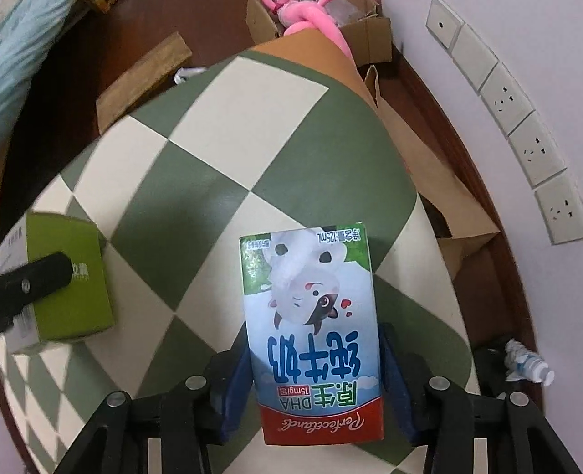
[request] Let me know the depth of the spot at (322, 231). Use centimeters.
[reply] Somewhere near 10.3 cm.
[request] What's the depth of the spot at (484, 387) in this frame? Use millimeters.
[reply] That's 437 mm.
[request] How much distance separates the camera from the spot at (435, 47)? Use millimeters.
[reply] Maybe 389 mm.
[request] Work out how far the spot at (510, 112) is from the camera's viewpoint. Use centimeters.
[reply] About 28.8 cm from the camera.
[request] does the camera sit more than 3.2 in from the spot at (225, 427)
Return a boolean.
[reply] False
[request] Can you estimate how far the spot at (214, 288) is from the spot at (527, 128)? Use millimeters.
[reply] Just about 426 mm.
